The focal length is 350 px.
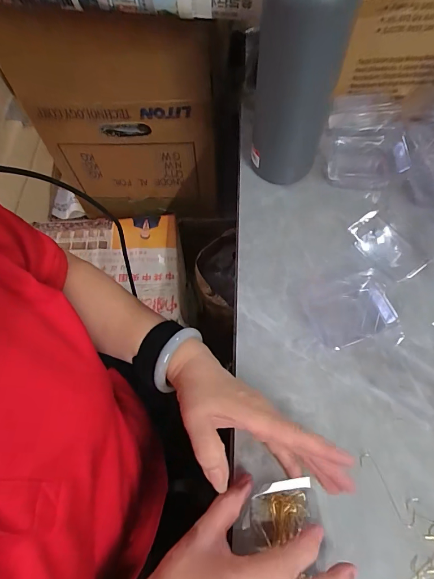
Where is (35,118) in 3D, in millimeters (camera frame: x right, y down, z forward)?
(-313, -295, 609)

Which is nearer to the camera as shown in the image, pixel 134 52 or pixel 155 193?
pixel 134 52

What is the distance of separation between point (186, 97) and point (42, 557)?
1.897 ft

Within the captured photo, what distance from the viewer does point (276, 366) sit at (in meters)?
0.365

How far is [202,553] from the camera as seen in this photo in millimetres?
268

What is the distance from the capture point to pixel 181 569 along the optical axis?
10.36 inches

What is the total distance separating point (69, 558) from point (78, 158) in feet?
2.160

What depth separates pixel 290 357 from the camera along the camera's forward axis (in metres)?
0.369

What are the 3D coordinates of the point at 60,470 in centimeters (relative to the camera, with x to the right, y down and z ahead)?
(-10.6, 12.3, 24.0)

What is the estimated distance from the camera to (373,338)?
37.0 centimetres

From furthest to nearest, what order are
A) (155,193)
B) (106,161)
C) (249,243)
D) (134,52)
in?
(155,193) → (106,161) → (134,52) → (249,243)

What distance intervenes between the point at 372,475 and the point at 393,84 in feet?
1.521

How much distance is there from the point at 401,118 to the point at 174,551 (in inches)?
20.62

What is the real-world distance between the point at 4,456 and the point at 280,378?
242mm

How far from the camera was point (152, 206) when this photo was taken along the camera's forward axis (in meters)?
0.807

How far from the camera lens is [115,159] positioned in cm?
69.5

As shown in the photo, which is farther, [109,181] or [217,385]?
[109,181]

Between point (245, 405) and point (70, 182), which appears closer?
point (245, 405)

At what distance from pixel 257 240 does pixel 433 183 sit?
22.6 centimetres

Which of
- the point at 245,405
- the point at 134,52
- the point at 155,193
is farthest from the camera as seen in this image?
the point at 155,193

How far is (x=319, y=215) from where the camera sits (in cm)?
44.7

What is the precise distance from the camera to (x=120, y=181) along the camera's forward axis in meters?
0.744

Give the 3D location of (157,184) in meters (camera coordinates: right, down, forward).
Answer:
(-0.126, -0.223, 0.752)
